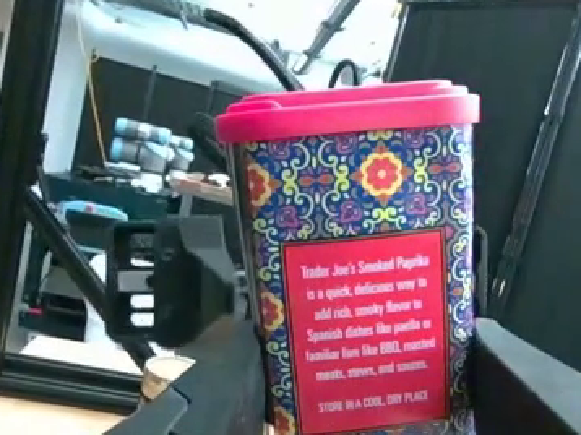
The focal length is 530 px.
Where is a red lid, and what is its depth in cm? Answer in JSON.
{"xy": [409, 104], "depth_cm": 8.8}
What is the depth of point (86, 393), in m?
0.607
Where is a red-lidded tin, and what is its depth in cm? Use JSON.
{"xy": [351, 155], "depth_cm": 9.0}
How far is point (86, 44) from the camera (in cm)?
393.5
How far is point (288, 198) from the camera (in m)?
0.090
